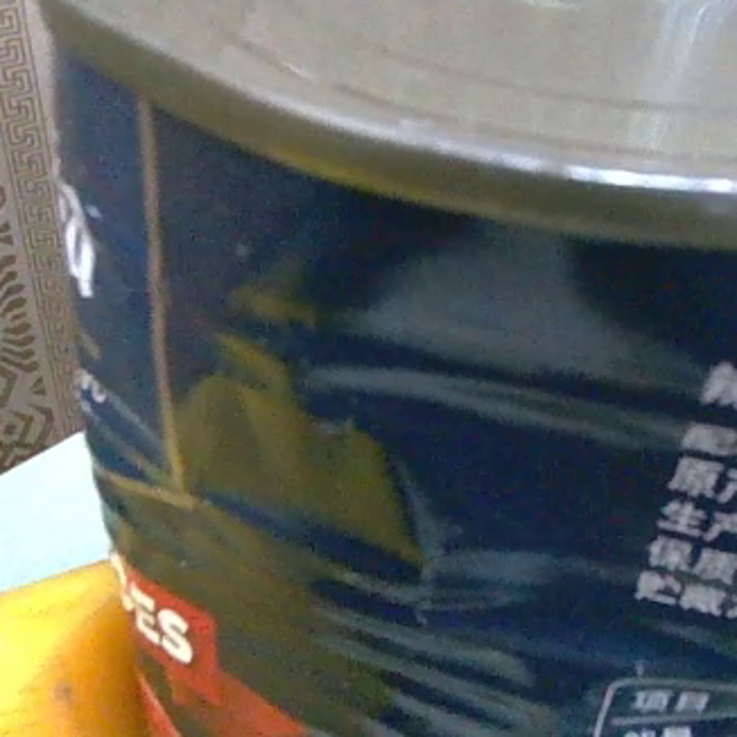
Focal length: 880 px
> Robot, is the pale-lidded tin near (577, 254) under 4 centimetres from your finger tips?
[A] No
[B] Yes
[A]
